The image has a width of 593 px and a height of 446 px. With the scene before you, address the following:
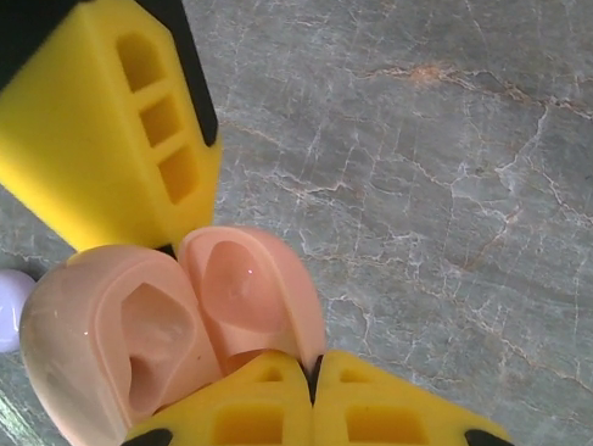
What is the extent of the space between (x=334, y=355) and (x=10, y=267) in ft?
0.97

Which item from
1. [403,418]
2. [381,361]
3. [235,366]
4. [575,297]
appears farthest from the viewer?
[381,361]

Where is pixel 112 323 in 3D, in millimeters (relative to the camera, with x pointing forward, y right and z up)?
(73, -27, -15)

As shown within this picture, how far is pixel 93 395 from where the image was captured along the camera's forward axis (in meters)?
0.07

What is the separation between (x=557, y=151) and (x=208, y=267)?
202 millimetres

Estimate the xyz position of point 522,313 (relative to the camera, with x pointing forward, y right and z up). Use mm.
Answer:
(227, 110, -44)

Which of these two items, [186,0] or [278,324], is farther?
[186,0]

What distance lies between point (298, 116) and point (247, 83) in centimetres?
3.7

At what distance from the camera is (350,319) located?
0.25 m

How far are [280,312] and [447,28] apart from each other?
0.686ft

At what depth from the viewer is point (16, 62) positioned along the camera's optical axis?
0.255ft

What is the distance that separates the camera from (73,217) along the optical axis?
95 mm

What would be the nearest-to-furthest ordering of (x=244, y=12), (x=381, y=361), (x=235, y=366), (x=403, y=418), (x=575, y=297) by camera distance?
1. (x=403, y=418)
2. (x=235, y=366)
3. (x=575, y=297)
4. (x=381, y=361)
5. (x=244, y=12)

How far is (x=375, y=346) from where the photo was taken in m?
0.25

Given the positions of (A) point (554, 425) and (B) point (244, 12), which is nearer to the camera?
(A) point (554, 425)

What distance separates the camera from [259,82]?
0.27m

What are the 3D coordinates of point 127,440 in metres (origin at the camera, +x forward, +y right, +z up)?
(0.064, -0.022, -0.028)

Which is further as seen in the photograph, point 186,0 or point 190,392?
point 186,0

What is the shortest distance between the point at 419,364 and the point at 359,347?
0.102ft

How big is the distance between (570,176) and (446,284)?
79 mm

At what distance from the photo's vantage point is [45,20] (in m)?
0.07

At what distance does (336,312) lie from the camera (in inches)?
9.97

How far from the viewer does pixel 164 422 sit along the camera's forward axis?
2.67 inches
